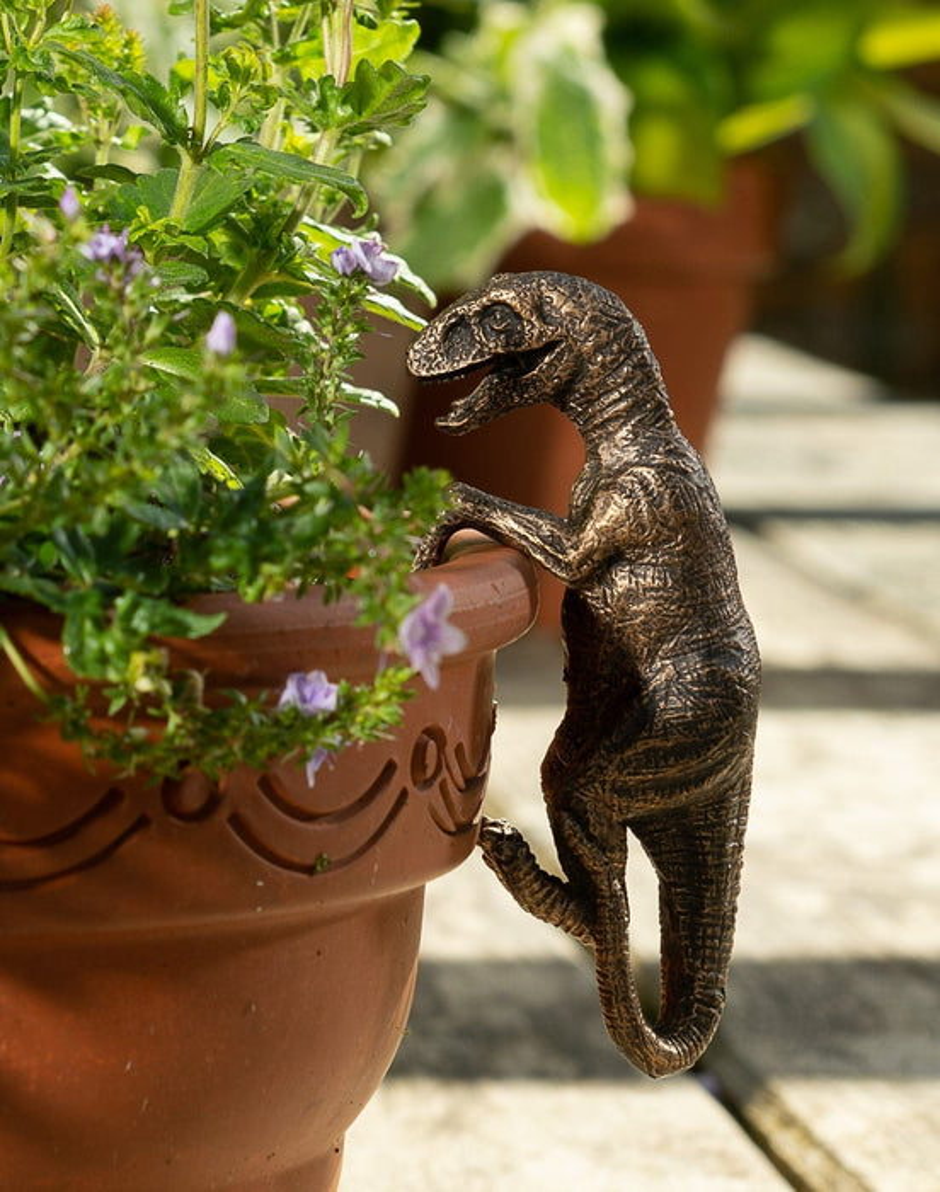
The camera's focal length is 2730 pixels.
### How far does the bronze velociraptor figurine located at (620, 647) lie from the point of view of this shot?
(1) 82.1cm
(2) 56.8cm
(2) 56.8cm

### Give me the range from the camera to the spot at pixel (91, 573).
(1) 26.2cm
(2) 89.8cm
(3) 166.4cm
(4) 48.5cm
(4) 48.5cm

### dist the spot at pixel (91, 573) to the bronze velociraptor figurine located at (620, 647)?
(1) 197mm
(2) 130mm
(2) 130mm

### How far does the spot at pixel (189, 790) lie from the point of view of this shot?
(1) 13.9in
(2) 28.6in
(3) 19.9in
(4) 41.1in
(3) 19.9in

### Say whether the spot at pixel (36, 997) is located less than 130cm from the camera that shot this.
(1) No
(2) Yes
(2) Yes

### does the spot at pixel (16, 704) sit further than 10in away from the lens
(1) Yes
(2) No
(1) Yes

